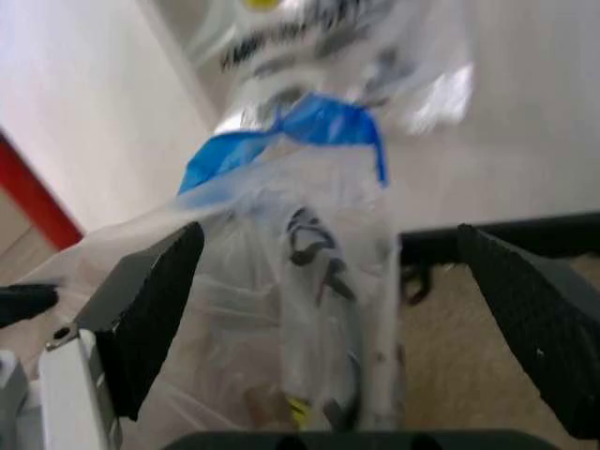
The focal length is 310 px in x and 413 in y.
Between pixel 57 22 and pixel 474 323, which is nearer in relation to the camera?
pixel 474 323

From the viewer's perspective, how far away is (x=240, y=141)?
223mm

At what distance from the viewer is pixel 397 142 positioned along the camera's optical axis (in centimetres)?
38.0

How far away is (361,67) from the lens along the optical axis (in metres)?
0.308

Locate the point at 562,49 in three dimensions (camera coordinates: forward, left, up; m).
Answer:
(0.278, -0.249, 0.124)

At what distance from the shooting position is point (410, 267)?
0.471m

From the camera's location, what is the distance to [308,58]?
33.4 centimetres

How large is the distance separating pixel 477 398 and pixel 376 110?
0.270 meters

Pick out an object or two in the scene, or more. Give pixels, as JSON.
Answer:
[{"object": "bag", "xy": [280, 281]}]

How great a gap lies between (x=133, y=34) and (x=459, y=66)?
1.410ft

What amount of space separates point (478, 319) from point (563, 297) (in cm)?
36.1

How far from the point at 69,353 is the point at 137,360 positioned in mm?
16

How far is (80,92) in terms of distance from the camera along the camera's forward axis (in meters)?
0.545

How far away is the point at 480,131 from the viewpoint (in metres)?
0.341

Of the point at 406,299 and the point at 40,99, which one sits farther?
the point at 40,99

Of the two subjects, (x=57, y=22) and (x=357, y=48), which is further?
(x=57, y=22)

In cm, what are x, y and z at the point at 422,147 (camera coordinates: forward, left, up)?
(37.4, -15.7, 7.4)

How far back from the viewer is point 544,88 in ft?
0.981
